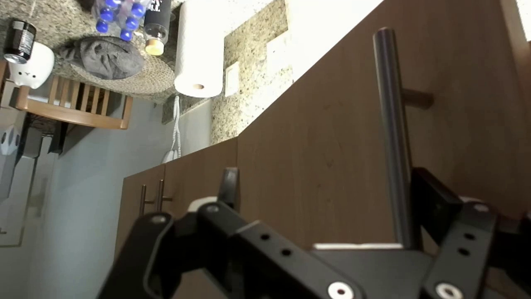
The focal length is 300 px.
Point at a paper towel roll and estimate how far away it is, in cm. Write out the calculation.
Pixel: (200, 38)
Opposite edges: (177, 47), (223, 49)
Span in pixels = √((223 − 177)² + (49 − 47)²) = 46 px
Actual span ≈ 15.1 cm
Distance from the camera = focal length × actual span / span in pixels = 300 × 15.1 / 46 = 98.5 cm
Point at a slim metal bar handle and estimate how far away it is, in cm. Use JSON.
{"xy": [393, 107], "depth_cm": 14.9}
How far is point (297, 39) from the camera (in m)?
0.825
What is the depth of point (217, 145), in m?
0.563
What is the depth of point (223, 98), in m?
1.138
